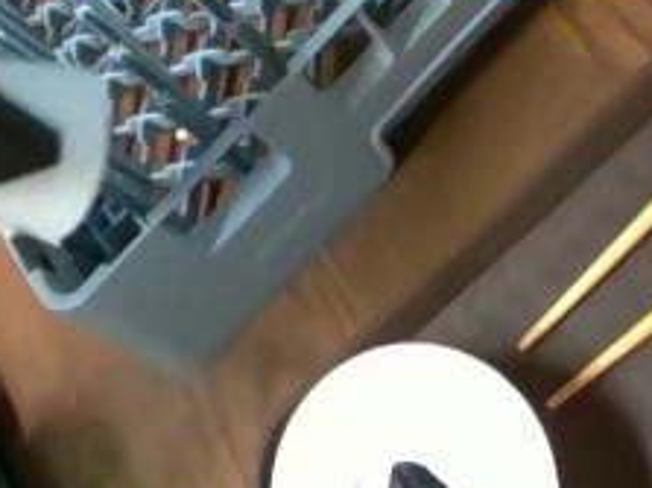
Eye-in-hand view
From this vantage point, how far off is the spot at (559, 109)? 0.472 meters
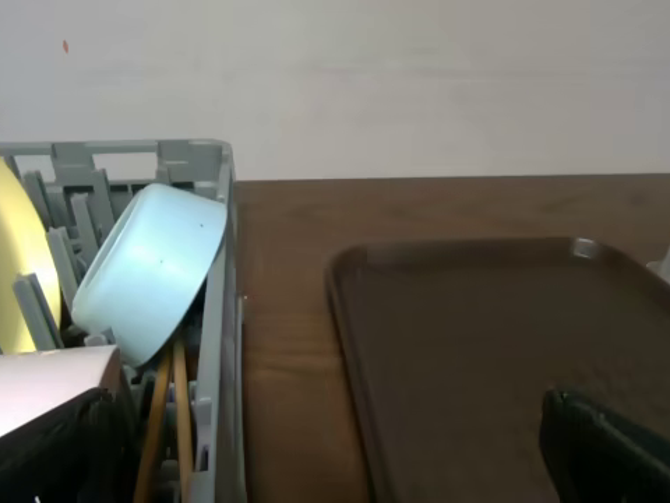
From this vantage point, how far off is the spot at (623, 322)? 0.375 meters
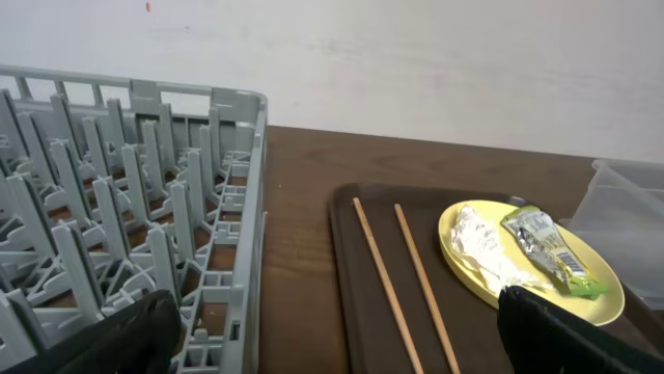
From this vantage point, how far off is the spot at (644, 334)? 0.311 meters
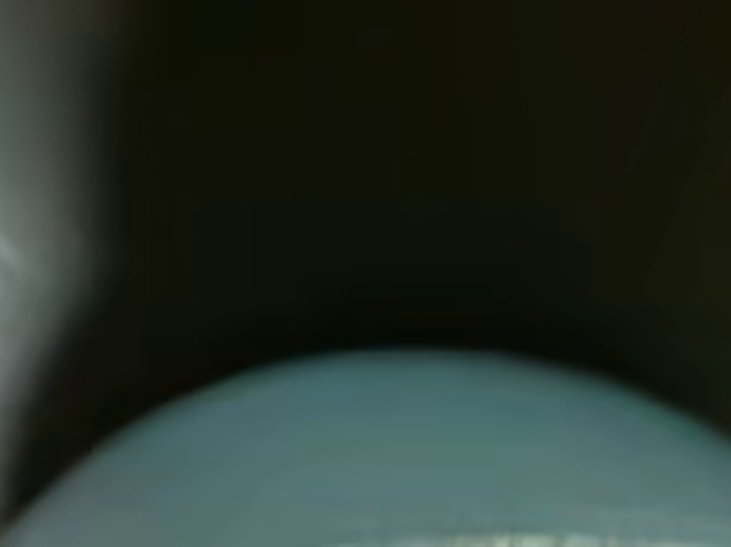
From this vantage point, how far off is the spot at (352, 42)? 0.095 meters
